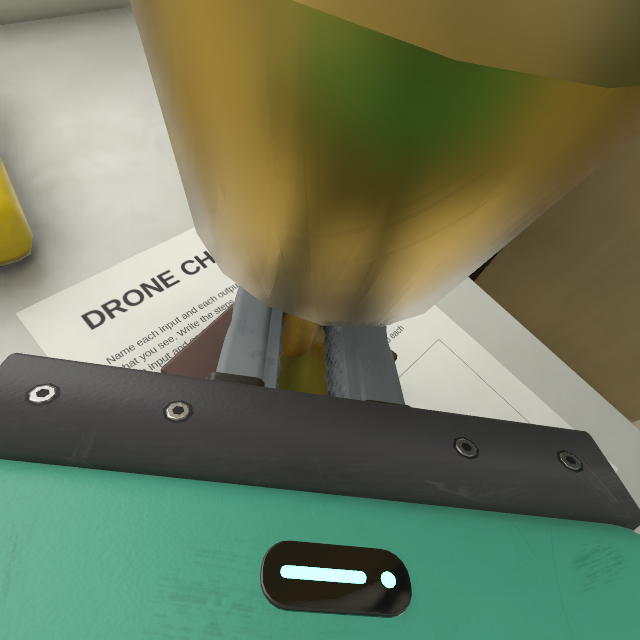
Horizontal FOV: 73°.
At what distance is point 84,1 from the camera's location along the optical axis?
1.287 ft

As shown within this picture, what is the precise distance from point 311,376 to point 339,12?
0.142 m

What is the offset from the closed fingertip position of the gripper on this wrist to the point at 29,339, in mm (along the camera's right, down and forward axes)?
(-150, 28, 66)

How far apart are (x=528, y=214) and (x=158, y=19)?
55 millimetres

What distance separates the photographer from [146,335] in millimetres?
245

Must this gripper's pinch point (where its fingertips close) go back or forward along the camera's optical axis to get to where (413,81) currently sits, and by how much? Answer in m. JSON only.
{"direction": "back", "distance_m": 0.124}

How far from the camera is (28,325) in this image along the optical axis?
233 millimetres

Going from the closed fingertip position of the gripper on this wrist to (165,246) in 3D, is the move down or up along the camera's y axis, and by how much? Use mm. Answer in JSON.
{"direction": "up", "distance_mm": 31}

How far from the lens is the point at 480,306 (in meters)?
0.312

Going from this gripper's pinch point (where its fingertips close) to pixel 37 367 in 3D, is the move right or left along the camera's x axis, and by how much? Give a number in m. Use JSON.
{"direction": "left", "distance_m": 0.042}

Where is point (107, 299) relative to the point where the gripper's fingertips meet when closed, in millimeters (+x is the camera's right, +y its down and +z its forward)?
(-119, 5, 87)

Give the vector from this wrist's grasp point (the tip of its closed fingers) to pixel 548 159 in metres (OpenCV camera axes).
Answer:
(0.031, -0.001, -0.114)

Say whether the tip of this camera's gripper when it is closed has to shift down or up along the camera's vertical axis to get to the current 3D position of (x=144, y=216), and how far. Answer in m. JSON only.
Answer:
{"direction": "up", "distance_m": 0.052}

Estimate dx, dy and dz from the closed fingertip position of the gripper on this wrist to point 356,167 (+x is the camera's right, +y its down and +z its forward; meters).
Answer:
(0.009, -0.001, -0.113)

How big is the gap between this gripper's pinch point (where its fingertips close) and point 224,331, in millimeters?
49

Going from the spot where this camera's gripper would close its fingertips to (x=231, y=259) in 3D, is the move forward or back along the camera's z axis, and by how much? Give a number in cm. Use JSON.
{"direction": "back", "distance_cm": 7.9}

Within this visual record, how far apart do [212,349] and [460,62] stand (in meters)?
0.160

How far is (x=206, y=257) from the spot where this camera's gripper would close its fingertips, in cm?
13.9

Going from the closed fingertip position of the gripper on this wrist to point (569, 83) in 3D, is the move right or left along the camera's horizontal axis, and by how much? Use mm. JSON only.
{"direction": "right", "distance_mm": 28}

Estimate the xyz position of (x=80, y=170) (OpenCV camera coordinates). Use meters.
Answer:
(-0.166, -0.104, 0.298)
